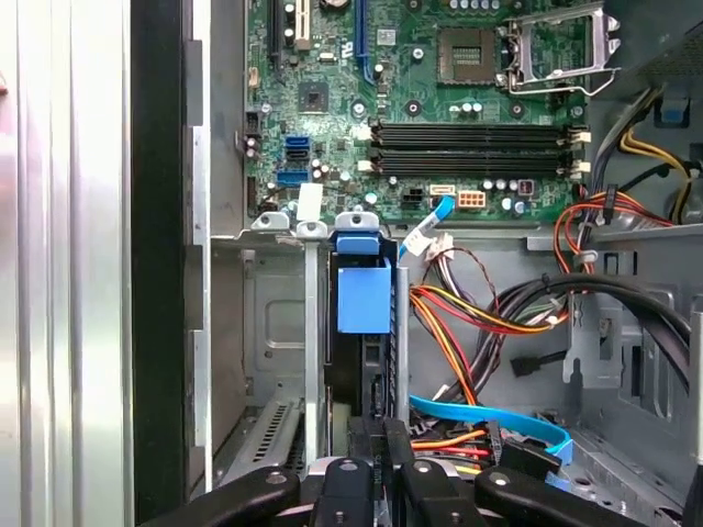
1. depth of the spot at pixel (234, 261)
about 29.7 centimetres
2. What's the camera's distance to the spot at pixel (91, 232)?
about 33.2 centimetres
3. How much distance separates the camera from the spot at pixel (393, 195)?
about 31.6 centimetres
4. How far is the spot at pixel (68, 215) from where the picture was taken?
about 33.1 centimetres
5. Determine whether the spot at pixel (408, 438) is positioned farther from the camera than the spot at pixel (487, 127). Write 1 for yes and 0 for no.
0
6. How far into the scene is the spot at pixel (377, 456), counting from the camera?
about 13.4 centimetres
